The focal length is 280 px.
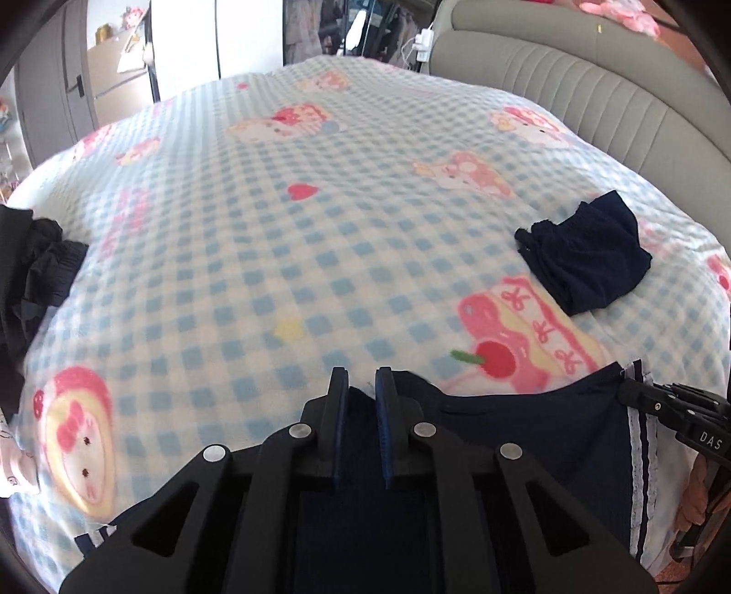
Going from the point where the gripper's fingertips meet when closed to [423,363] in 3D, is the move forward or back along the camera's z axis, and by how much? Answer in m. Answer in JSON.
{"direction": "forward", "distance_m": 0.040}

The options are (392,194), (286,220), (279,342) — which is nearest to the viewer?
(279,342)

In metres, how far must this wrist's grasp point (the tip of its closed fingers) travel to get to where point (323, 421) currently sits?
0.049

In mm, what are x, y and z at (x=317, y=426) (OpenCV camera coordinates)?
(-13, 39, 83)

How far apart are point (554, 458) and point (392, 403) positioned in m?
0.118

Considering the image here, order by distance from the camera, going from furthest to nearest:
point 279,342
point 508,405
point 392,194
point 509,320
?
point 392,194
point 509,320
point 279,342
point 508,405

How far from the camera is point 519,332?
19.4 cm

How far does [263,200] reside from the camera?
0.913 ft

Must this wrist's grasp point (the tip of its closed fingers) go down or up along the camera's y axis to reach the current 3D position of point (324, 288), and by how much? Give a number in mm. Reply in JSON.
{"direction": "up", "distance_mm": 45}

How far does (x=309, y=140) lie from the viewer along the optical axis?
394mm

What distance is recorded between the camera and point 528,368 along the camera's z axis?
0.172 meters

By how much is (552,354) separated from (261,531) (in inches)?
8.66

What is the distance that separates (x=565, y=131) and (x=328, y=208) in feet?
1.993

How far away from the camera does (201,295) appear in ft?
0.638

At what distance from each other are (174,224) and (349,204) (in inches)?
7.81

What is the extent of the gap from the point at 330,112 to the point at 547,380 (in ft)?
1.981

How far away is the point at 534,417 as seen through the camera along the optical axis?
129mm

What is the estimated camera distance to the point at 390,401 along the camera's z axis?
9.0cm

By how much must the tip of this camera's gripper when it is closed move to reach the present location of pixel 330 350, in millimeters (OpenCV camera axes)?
(-18, -5, 43)

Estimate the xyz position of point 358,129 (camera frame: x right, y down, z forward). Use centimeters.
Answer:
(0.0, -31.0, 43.5)

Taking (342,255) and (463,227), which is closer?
(342,255)

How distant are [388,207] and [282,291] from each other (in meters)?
0.146

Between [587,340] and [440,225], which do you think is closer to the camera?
[587,340]

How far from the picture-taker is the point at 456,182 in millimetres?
331

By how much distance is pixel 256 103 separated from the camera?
50.7 centimetres

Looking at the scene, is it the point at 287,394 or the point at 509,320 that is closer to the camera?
the point at 287,394

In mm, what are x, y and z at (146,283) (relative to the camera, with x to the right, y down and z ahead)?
(-192, -18, 202)
